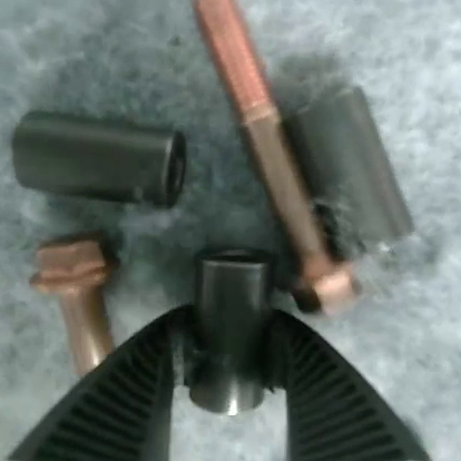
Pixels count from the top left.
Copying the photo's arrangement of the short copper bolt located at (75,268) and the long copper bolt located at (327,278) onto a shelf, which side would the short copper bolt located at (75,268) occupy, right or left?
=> left
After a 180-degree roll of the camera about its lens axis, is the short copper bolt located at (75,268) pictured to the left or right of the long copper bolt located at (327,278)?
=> right
